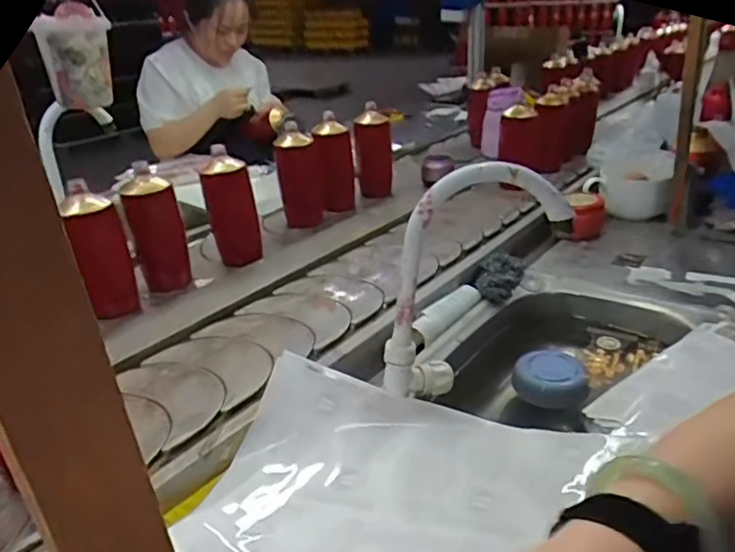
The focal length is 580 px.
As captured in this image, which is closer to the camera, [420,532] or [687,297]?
[420,532]

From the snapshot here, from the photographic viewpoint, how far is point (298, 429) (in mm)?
643

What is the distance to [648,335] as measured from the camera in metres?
0.897

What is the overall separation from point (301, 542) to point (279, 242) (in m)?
0.699

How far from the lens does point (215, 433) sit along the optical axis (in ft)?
2.104

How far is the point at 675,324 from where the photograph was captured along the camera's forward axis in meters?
0.878

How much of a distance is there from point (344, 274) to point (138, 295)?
12.96 inches

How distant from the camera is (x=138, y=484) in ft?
0.794

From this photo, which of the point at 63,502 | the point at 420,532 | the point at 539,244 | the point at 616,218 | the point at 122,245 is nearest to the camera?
the point at 63,502

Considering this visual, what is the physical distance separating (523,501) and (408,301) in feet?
0.747

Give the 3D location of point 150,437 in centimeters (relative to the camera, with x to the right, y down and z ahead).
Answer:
(-23.8, 17.7, 65.1)

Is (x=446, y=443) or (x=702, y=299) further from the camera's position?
(x=702, y=299)

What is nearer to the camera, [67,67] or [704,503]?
[704,503]

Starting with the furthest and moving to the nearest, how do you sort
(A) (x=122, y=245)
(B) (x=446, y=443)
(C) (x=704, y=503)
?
1. (A) (x=122, y=245)
2. (B) (x=446, y=443)
3. (C) (x=704, y=503)

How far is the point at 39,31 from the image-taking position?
944 mm

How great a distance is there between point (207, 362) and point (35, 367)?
1.942 feet

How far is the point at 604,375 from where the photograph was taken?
0.827 m

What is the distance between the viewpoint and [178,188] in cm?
149.2

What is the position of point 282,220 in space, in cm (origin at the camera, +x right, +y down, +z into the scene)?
(-17.5, -11.4, 121.3)

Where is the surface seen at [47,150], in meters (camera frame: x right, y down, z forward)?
(-0.569, -0.224, 1.062)

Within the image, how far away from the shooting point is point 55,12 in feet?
3.200

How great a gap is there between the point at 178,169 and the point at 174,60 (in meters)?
0.334

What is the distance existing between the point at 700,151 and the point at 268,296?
4.553ft
